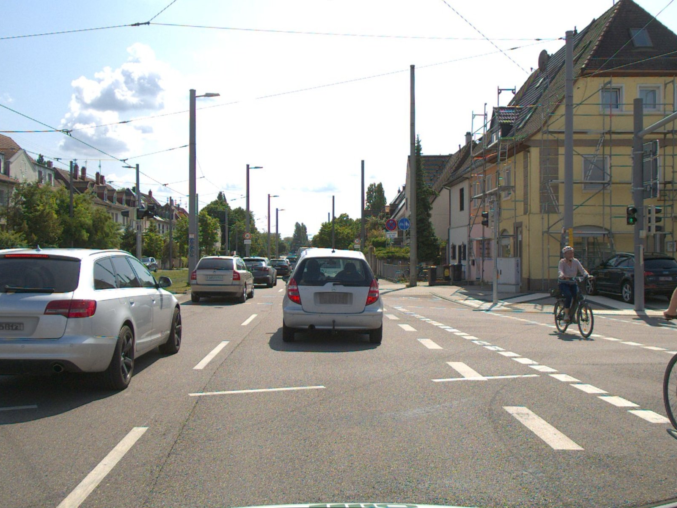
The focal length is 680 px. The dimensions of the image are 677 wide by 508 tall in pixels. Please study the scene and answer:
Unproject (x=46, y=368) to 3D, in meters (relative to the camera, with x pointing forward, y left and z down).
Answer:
(5.92, 2.54, 0.95)

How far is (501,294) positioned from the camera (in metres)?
27.2

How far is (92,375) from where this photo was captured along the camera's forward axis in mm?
6522

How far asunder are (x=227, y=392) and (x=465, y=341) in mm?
5963

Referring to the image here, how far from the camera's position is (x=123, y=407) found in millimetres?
6421

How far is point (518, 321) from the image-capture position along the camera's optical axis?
16.6 m

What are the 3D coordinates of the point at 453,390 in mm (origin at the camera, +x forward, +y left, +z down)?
(7503, -1256, 1421)

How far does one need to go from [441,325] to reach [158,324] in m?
7.61

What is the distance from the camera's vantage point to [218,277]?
68.8ft

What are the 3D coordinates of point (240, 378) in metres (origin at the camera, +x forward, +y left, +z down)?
(7.84, 1.13, 1.36)

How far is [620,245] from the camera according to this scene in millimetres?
29382

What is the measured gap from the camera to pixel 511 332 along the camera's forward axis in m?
13.8

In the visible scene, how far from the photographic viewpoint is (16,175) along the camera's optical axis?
2637 inches

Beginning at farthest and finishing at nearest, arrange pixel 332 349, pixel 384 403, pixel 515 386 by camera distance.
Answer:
pixel 332 349
pixel 515 386
pixel 384 403

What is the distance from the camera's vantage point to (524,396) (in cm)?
729

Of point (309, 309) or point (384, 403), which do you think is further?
point (309, 309)

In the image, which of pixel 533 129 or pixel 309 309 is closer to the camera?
pixel 309 309

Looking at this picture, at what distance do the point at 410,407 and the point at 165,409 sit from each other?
238 cm

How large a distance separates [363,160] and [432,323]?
55235mm

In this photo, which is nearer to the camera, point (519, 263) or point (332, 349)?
point (332, 349)

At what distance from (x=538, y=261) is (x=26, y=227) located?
4814cm

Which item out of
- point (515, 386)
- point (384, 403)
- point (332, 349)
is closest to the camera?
point (384, 403)

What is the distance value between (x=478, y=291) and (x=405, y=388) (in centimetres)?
2201
